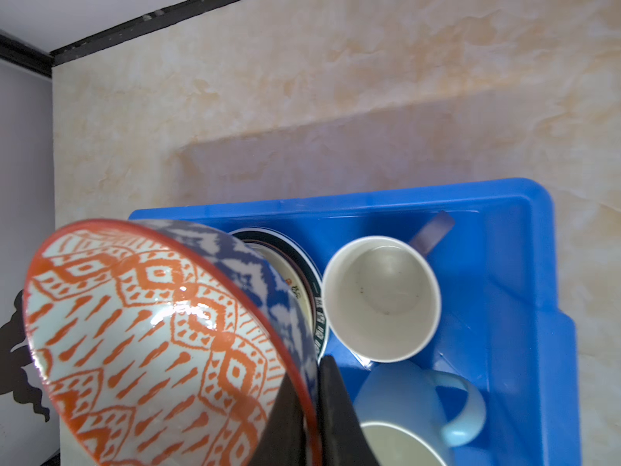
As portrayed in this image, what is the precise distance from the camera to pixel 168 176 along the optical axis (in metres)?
0.38

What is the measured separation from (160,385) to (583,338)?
32.5cm

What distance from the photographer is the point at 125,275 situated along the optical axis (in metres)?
0.12

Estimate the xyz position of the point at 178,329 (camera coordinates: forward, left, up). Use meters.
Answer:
(0.141, 0.070, -0.048)

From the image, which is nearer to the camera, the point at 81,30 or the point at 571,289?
the point at 571,289

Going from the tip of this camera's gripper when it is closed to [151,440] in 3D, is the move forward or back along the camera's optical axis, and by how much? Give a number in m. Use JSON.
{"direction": "forward", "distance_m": 0.026}

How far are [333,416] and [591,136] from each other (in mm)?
304

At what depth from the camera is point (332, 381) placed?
0.08m

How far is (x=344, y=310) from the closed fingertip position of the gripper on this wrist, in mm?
141

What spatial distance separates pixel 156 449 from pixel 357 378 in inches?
8.75

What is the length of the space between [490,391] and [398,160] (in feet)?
0.74

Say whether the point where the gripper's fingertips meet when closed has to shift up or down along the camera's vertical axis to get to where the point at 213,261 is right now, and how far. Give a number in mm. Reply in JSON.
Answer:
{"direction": "up", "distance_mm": 39}

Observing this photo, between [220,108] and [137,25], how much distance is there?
0.21m

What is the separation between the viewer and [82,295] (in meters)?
0.11

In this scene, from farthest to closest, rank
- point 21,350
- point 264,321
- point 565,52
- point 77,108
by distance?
point 21,350, point 77,108, point 565,52, point 264,321

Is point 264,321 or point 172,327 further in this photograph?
point 172,327

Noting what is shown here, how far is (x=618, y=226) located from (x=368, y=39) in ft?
0.92

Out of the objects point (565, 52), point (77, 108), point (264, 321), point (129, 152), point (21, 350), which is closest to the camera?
point (264, 321)

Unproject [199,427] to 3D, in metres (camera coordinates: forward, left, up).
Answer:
(0.126, 0.052, -0.085)

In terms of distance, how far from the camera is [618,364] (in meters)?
0.22

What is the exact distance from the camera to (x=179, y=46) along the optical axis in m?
0.36

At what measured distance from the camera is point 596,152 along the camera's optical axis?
0.22m

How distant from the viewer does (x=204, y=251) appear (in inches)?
2.88

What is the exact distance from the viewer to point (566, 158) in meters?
0.23

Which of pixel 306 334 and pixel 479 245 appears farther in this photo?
pixel 479 245

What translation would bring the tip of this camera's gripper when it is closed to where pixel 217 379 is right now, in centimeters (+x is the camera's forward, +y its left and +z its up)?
(4.2, 4.8, -2.5)

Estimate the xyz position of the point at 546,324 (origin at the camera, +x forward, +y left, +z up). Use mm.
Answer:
(158, -143, -51)
